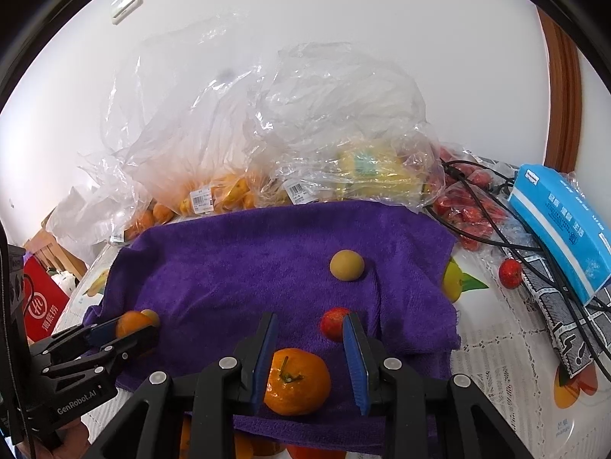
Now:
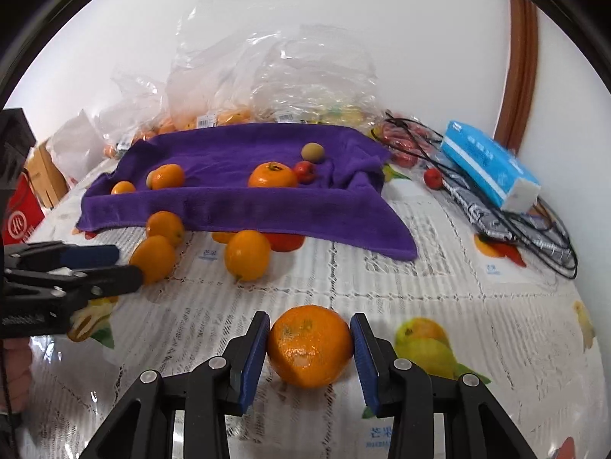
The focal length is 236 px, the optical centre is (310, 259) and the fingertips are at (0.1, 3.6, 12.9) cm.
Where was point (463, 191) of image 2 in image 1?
[548, 296]
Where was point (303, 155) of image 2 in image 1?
[332, 271]
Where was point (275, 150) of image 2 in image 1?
[293, 251]
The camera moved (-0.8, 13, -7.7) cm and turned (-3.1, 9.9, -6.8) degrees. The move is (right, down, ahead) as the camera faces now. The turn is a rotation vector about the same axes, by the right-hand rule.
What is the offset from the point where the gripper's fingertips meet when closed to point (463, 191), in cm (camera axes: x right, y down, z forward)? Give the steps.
In image 1: (548, 296)
Lens distortion: too large to triangulate
Estimated depth ≈ 23.7 cm
Right of the camera ≈ 18.9 cm
Down from the camera ≈ -8.3 cm
Offset = (right, down, depth) - fingertips = (18.9, -8.3, 23.7) - (0.1, 3.6, 12.9) = (18.8, -11.9, 10.8) cm
Would closing now pinch that exact spot? no
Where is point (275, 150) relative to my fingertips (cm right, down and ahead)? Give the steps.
In image 1: (293, 251)
Lens distortion: too large to triangulate
Estimated depth ≈ 31.1 cm
Right of the camera ≈ -4.9 cm
Down from the camera ≈ -15.5 cm
Offset = (right, down, depth) - fingertips = (-4.9, -15.5, 31.1) - (0.1, 3.6, 12.9) = (-5.0, -19.1, 18.2) cm
Would closing now pinch that exact spot? no
